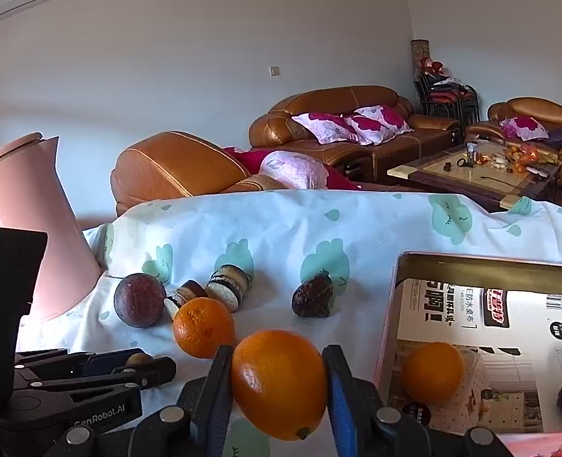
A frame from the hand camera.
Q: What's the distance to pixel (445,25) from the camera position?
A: About 3.3 meters
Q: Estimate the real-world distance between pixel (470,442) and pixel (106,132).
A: About 2.5 meters
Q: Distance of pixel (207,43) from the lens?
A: About 2.3 meters
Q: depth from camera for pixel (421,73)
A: About 3.5 meters
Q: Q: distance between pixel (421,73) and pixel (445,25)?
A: About 0.9 meters
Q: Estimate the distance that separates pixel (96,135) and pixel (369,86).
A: About 2.7 meters
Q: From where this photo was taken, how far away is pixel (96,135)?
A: About 1.9 meters
